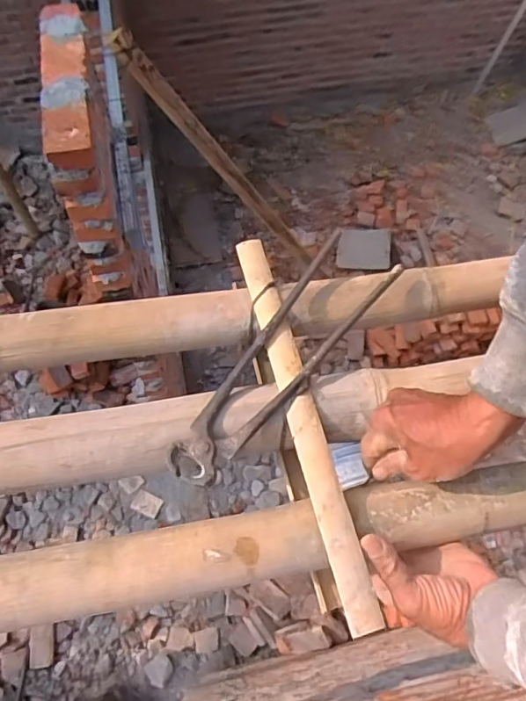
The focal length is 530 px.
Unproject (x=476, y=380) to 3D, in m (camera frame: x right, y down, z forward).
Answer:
(0.164, 0.023, 0.412)

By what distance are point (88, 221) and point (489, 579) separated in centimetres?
98.8

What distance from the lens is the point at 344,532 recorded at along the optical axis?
0.440 metres

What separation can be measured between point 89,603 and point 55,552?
5.1 cm

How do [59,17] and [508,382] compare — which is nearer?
[508,382]

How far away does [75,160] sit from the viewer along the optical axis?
977 mm

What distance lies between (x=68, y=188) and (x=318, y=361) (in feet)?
2.432

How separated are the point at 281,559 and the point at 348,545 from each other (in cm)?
6.1

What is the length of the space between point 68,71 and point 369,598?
1095 millimetres

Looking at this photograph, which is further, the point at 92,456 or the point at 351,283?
the point at 351,283

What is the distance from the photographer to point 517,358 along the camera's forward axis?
38.3cm

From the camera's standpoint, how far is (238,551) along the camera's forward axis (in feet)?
1.492

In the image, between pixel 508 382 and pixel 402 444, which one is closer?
pixel 508 382

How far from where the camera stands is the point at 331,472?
460mm

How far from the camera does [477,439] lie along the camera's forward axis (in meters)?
0.414

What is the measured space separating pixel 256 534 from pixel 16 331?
0.312m

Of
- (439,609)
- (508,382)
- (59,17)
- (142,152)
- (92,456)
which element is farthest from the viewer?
(142,152)

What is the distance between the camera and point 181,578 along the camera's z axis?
0.446 meters

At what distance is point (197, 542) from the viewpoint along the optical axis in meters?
0.455

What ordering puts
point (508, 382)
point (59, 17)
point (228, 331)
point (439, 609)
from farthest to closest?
point (59, 17) → point (228, 331) → point (439, 609) → point (508, 382)

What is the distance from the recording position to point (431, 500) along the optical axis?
0.480m

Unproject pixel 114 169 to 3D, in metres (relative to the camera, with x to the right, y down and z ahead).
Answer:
(-0.372, -0.456, 1.341)

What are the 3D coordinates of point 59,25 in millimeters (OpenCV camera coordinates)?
(-425, -678, 1114)
